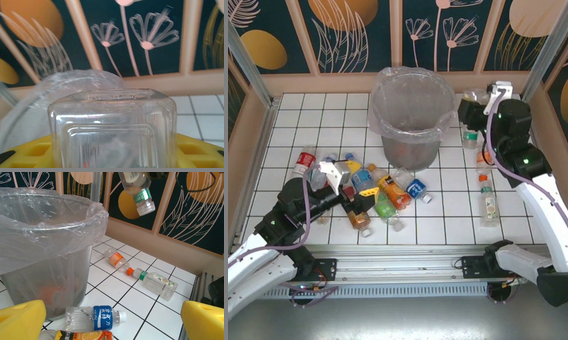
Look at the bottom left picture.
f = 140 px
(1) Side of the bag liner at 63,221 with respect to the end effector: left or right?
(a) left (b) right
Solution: a
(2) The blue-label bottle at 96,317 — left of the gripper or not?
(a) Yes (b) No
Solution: a
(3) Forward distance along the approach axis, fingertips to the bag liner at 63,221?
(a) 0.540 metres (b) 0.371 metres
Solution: b
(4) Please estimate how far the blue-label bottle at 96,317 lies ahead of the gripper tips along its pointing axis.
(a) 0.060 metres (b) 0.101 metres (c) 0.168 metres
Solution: c
